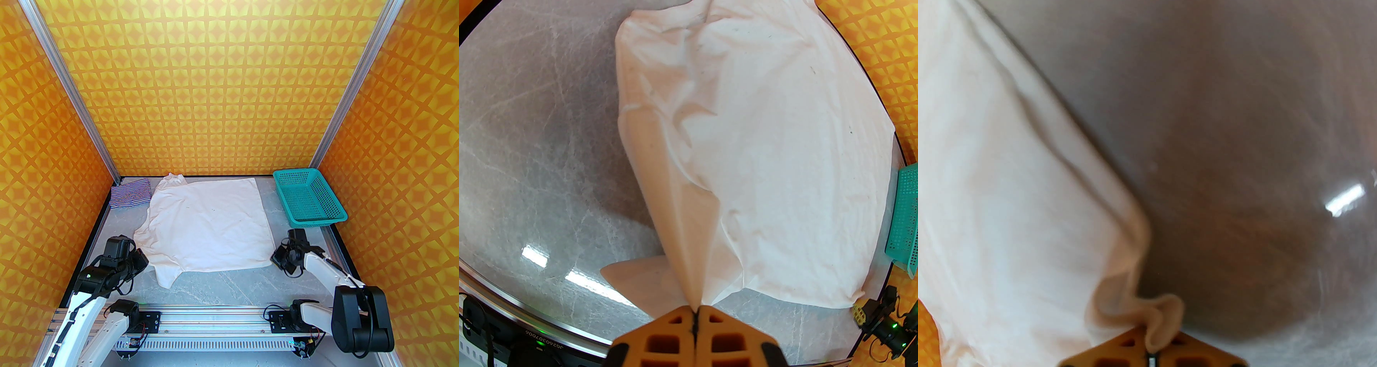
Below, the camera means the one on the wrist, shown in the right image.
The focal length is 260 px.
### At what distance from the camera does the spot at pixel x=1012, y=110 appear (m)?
approx. 0.082 metres

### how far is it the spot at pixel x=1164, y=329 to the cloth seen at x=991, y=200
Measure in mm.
approx. 92 millimetres

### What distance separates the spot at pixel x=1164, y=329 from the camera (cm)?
approx. 7.8 centimetres

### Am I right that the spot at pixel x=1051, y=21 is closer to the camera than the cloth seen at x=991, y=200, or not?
yep

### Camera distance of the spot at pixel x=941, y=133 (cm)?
approx. 11.4 centimetres

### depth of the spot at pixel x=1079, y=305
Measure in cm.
approx. 10.0 centimetres

